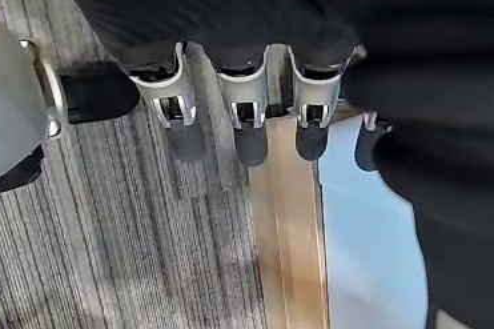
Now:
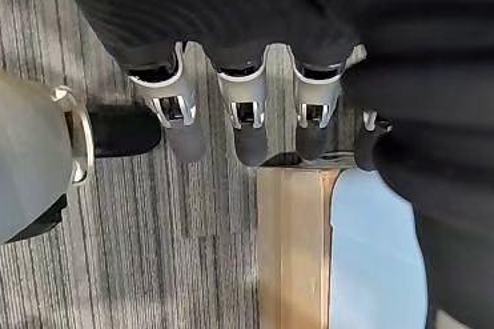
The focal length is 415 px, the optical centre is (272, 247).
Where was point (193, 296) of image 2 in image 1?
[193, 257]
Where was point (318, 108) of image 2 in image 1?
on the gripper
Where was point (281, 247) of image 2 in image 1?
[274, 199]
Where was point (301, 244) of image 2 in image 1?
[294, 200]
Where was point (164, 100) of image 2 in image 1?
on the gripper
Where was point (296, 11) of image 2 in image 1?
on the gripper
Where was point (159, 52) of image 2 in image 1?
on the gripper
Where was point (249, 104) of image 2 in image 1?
on the gripper
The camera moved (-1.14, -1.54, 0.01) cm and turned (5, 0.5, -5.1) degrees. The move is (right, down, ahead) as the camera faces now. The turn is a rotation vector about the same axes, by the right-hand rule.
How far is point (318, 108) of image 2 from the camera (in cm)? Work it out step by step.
In image 1: it moves with the camera, so can't triangulate
Depth ≈ 15.4 cm
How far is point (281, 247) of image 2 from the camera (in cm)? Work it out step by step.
In image 1: (274, 199)
Lens distortion: small
Without the rotation = (274, 199) rotated by (-5, -0.5, 5.1) degrees = (273, 236)
Parallax in y = 236 - 247 = -11 px
Pixels from centre = 236 - 247 = -11 px
Depth = (focal length · move down - pixels from centre · move ahead) / parallax = (415 · (-1.54) - (-11) · 0.01) / (-11) = (-639.1 - (-0.11)) / (-11) = -638.99 / (-11) = 58.1 cm
